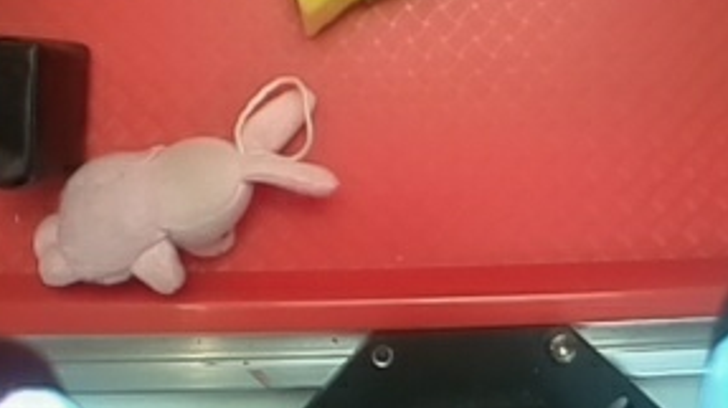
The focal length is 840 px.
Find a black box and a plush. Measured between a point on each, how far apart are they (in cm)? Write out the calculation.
Black box: pixel (26, 112), depth ≈ 25.2 cm
Plush: pixel (158, 201), depth ≈ 26.4 cm
Offset across the image ≈ 4.7 cm
Depth offset = 26.4 - 25.2 = 1.2 cm
Straight-line distance = √(offset across the image² + depth offset²) = √(4.7² + 1.2²) = 4.9 cm
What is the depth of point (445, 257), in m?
0.290
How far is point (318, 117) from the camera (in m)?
0.293
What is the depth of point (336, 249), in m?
0.290
